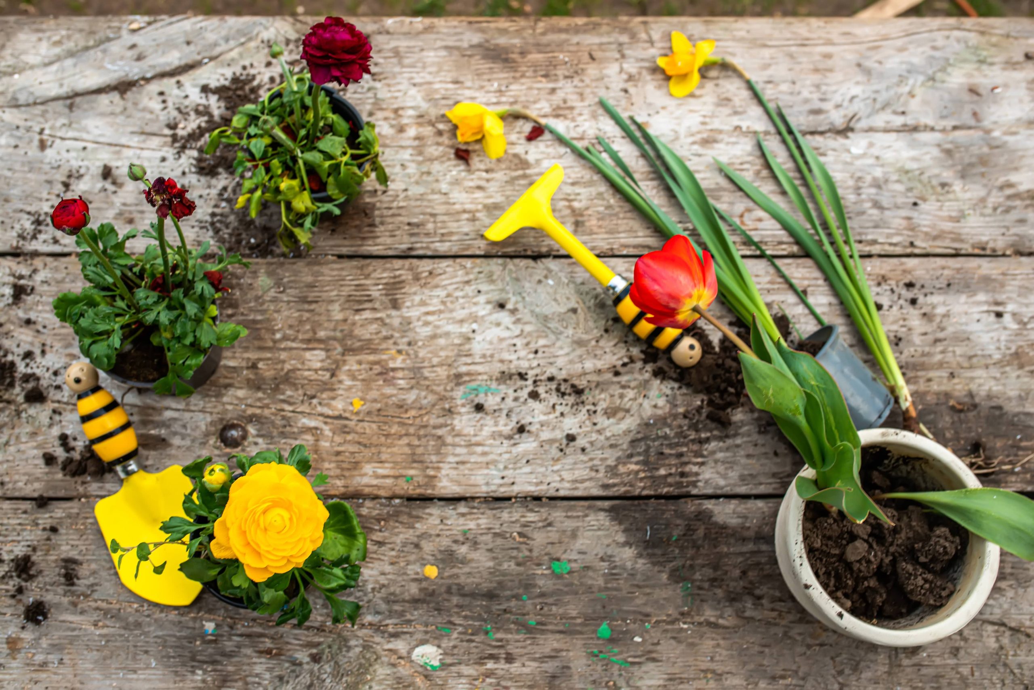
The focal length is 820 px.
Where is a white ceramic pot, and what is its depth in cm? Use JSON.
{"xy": [927, 616], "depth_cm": 60.7}
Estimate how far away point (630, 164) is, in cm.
73.5
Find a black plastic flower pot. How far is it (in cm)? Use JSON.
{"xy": [853, 378], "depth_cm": 65.9}
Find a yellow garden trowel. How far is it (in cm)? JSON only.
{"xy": [133, 494], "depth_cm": 65.8}
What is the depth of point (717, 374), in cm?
68.8
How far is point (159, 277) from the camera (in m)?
0.615
